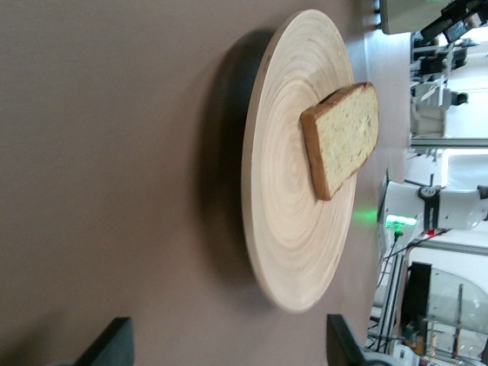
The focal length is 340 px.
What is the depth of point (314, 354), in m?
0.53
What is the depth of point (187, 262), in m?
0.24
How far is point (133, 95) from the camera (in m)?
0.19
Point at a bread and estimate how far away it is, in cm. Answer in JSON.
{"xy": [341, 136], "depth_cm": 41.6}
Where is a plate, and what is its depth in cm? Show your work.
Pixel: (284, 209)
Edges: (298, 13), (298, 311)
Size in pixels = 311 - 13 = 298 px
Actual size: about 27.9 cm
Distance from the camera = focal length * actual size / size in pixels = 340 * 27.9 / 298 = 31.8 cm
